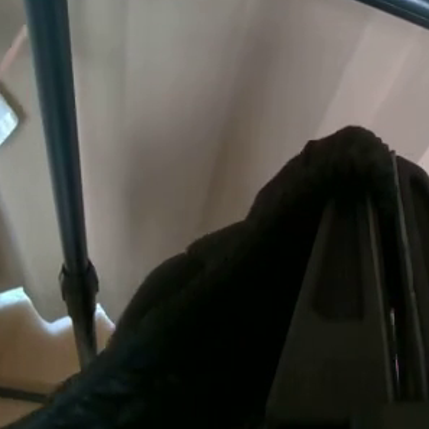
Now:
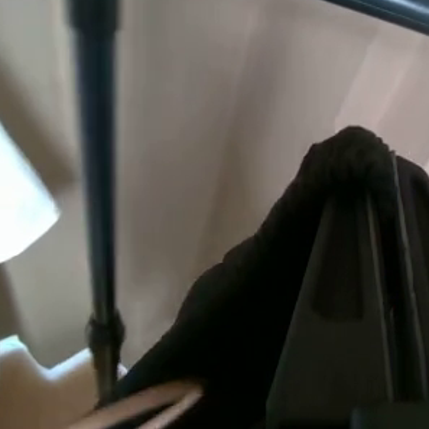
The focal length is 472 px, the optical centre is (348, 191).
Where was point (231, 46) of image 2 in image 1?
[227, 14]
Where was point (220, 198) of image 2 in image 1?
[216, 166]
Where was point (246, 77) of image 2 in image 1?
[241, 46]
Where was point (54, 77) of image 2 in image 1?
hidden
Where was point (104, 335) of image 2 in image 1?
[74, 285]
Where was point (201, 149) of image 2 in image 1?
[197, 116]
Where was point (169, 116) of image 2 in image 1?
[166, 80]
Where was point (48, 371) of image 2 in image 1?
[53, 322]
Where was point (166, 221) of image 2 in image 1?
[164, 185]
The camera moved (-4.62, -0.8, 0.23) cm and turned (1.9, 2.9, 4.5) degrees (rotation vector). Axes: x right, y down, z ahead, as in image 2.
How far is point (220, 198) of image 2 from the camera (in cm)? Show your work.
Same point in image 1: (216, 166)
Lens distortion: small
Corrected for the turn = (216, 166) rotated by (-1.9, -2.9, -4.5) degrees = (189, 193)
Shift in x = 189 - 220 = -31 px
Pixels from centre = 189 - 348 = -159 px
Depth = (focal length * move right - pixels from centre * move ahead) / shift = (472 * (-4.62) - (-159) * 0.23) / (-31) = (-2180.64 - (-36.57)) / (-31) = -2144.07 / (-31) = 69.2 cm
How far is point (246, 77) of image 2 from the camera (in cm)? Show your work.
Same point in image 1: (241, 46)
Lens distortion: small
Corrected for the turn = (241, 46) rotated by (-1.9, -2.9, -4.5) degrees = (206, 71)
Shift in x = 206 - 246 = -40 px
Pixels from centre = 206 - 348 = -142 px
Depth = (focal length * move right - pixels from centre * move ahead) / shift = (472 * (-4.62) - (-142) * 0.23) / (-40) = (-2180.64 - (-32.66)) / (-40) = -2147.98 / (-40) = 53.7 cm
